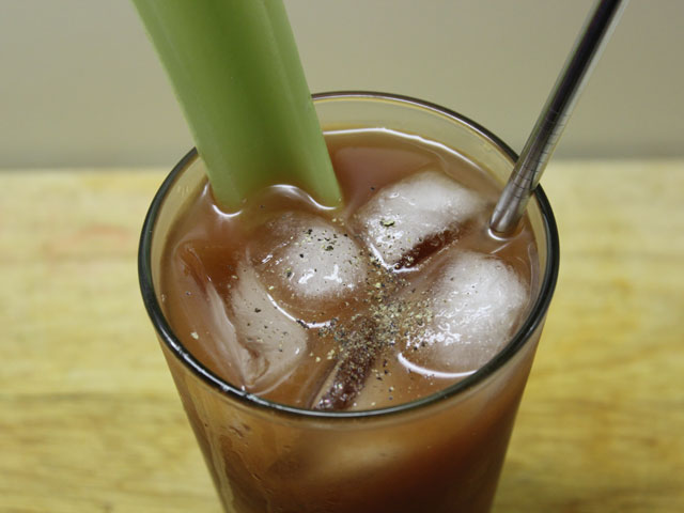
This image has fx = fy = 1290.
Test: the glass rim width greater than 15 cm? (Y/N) N
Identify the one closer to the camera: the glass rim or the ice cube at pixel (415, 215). the glass rim
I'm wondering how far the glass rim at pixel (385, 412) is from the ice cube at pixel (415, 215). approximately 6 cm
